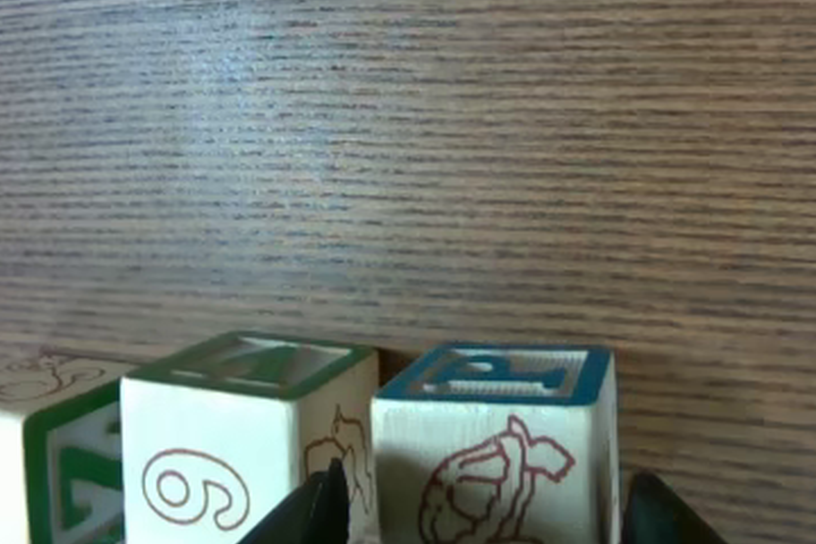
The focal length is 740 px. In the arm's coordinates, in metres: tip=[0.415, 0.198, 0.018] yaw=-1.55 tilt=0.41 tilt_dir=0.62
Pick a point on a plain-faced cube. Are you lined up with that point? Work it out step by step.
Plain-faced cube: at (1, 436)
Where the gripper would land: (483, 508)
Error right in the picture ≈ -0.077 m
Error up in the picture ≈ 0.002 m
Picture right, in the arm's axes = (cos(yaw), sin(yaw)) = (cos(-1.55), sin(-1.55)) = (0.021, -1.000)
Picture up, in the arm's axes = (-sin(yaw), cos(yaw)) = (1.000, 0.021)
Move = error right · picture right + error up · picture up = -0.077 · (0.021, -1.000) + 0.002 · (1.000, 0.021) = (0.000, 0.077) m
Target = tip + move = (0.415, 0.198) + (0.000, 0.077) = (0.415, 0.275) m
Length of the move = √(0.000² + 0.077²) = 0.077 m
Lined up (within 0.02 m)? 0.077 ≥ 0.02, so no
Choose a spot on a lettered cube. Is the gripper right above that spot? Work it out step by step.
Lettered cube: at (248, 409)
Where the gripper would land: (483, 508)
Error right in the picture ≈ -0.033 m
Error up in the picture ≈ 0.011 m
Picture right, in the arm's axes = (cos(yaw), sin(yaw)) = (cos(-1.55), sin(-1.55)) = (0.021, -1.000)
Picture up, in the arm's axes = (-sin(yaw), cos(yaw)) = (1.000, 0.021)
Move = error right · picture right + error up · picture up = -0.033 · (0.021, -1.000) + 0.011 · (1.000, 0.021) = (0.010, 0.033) m
Target = tip + move = (0.415, 0.198) + (0.010, 0.033) = (0.425, 0.231) m
Length of the move = √(0.010² + 0.033²) = 0.034 m
Lined up (within 0.02 m)? 0.034 ≥ 0.02, so no
